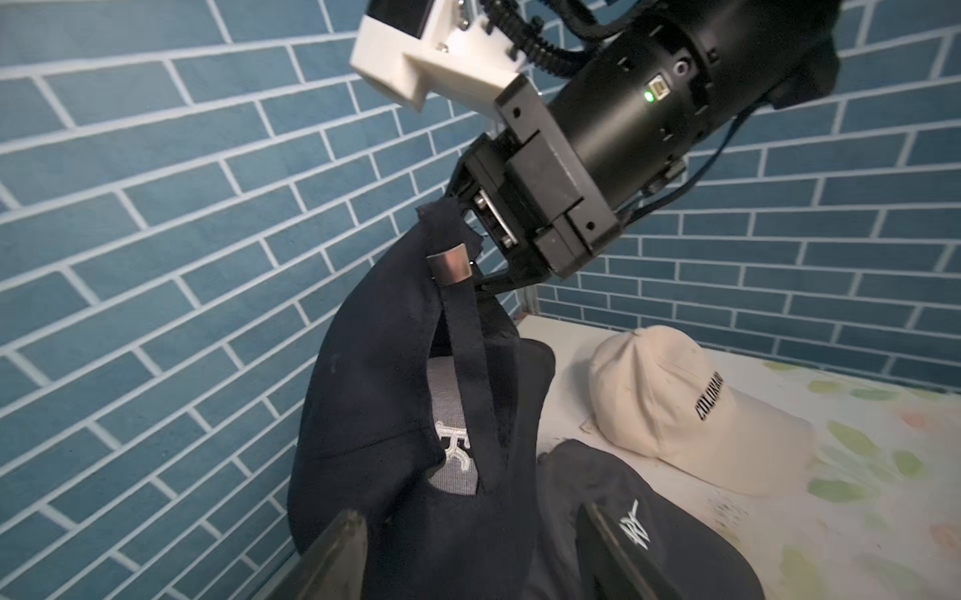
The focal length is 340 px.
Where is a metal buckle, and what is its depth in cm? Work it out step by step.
Position in the image: (451, 265)
Endpoints: (432, 272), (468, 260)
Size in pixels = sqrt((468 - 432)^2 + (272 - 260)^2) = 38 px
Physical size ≈ 1.7 cm
Distance = focal length * physical size / size in pixels = 340 * 1.7 / 38 = 15.2 cm
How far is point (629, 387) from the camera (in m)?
0.471
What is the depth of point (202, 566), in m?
0.415
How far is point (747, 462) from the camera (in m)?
0.421
